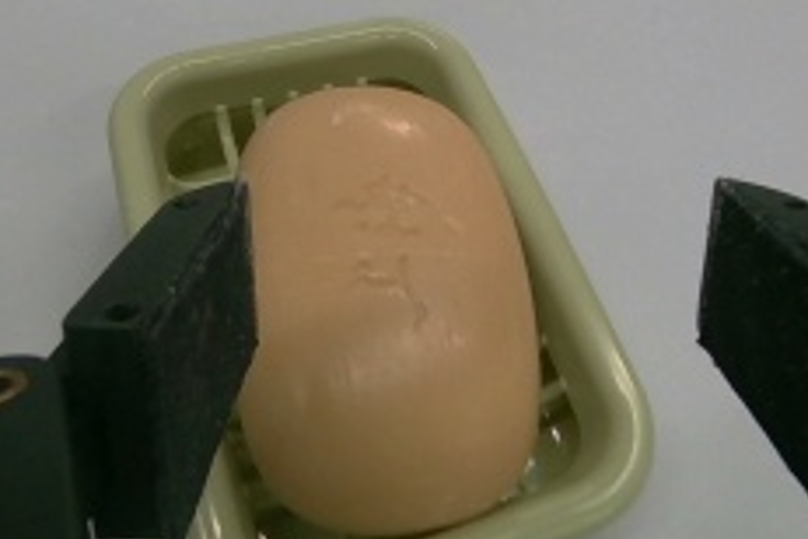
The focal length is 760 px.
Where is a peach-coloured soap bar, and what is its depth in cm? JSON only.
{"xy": [390, 386], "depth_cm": 12.5}
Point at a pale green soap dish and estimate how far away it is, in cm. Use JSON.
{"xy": [194, 103], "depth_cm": 17.4}
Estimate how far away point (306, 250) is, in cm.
13.7
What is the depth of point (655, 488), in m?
0.164
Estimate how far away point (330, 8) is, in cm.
22.8
